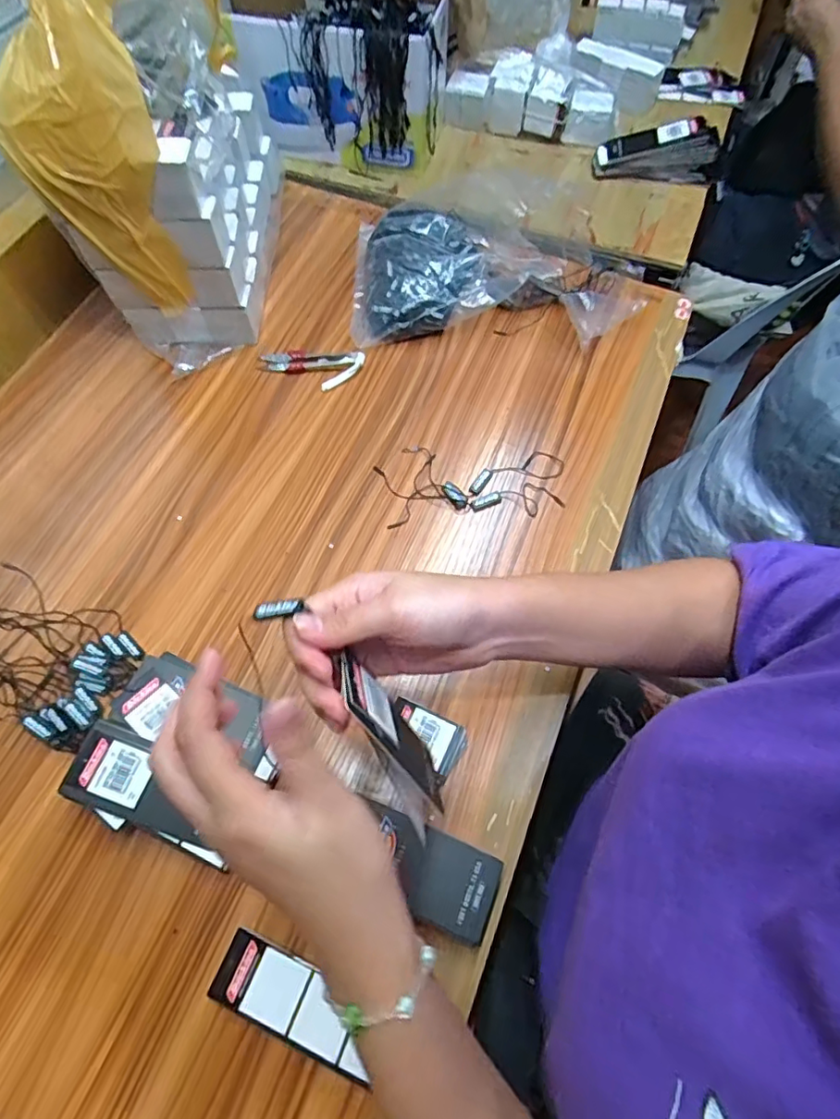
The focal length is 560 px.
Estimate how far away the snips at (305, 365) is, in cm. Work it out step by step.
Edge pixels: (260, 365), (365, 362)
Physical size: about 10.5 cm
Size in the image = sqrt((365 - 260)^2 + (365 - 362)^2) = 105 px
Distance = focal length * physical size / size in the image = 560 * 10.5 / 105 = 56.0 cm
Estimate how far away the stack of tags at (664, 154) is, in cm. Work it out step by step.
Edge pixels: (595, 150), (720, 149)
Physical size: about 14.9 cm
Size in the image = sqrt((720 - 595)^2 + (150 - 149)^2) = 125 px
Distance = focal length * physical size / size in the image = 560 * 14.9 / 125 = 66.8 cm
